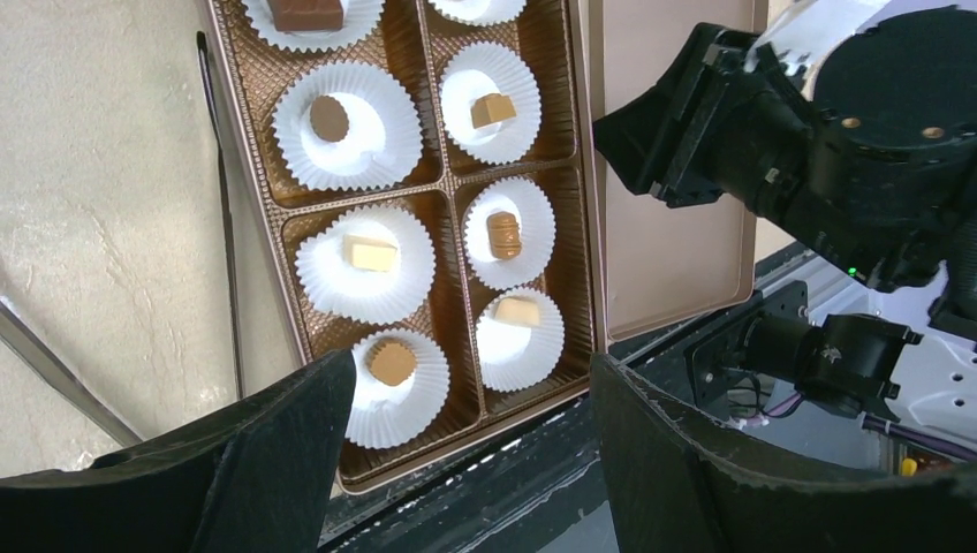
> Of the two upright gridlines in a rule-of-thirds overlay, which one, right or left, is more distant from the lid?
left
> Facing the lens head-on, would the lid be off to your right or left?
left
